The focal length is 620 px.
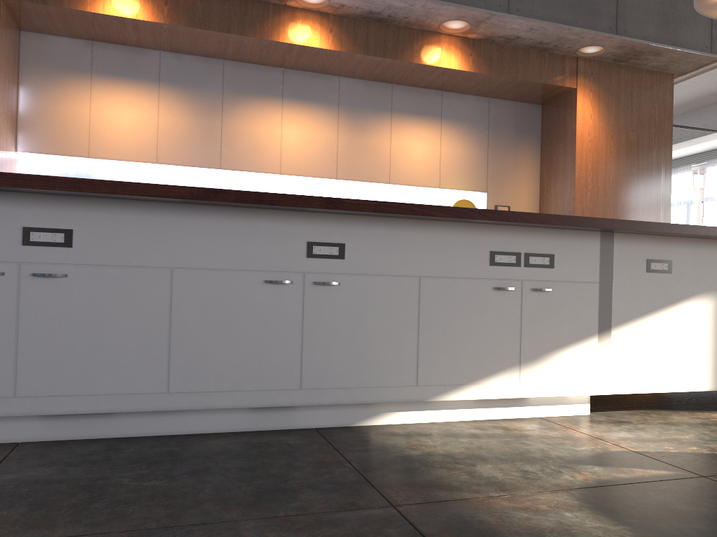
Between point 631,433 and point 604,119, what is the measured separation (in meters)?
3.72

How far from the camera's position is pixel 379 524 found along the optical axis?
1570mm

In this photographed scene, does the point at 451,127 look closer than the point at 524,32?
No

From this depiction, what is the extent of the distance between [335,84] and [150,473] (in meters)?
4.13

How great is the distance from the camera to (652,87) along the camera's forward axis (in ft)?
18.9

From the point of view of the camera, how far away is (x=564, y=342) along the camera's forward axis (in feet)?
9.77

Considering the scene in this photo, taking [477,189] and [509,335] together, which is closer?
[509,335]

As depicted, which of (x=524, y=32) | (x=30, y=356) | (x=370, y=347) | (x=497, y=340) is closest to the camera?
(x=30, y=356)

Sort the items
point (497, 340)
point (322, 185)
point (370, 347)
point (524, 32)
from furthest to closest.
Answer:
point (322, 185) > point (524, 32) > point (497, 340) > point (370, 347)

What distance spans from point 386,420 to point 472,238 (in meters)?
0.90

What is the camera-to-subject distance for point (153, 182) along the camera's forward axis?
5.08 metres

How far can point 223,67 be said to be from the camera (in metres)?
5.04

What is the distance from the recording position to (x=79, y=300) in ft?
7.50

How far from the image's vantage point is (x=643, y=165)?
5.74m

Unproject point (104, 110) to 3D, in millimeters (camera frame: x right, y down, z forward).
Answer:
(-2148, -1313, 4749)

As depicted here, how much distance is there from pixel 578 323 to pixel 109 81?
12.9 ft

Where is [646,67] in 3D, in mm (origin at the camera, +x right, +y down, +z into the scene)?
(2411, -1981, 5716)

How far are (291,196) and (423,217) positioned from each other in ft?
1.89

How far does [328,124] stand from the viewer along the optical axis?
5.33 m

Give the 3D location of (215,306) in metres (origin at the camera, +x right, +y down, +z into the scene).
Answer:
(-0.67, 0.10, 2.44)

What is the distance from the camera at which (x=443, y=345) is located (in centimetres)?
277

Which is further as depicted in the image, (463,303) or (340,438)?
(463,303)

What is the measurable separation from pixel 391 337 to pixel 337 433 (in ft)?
1.52
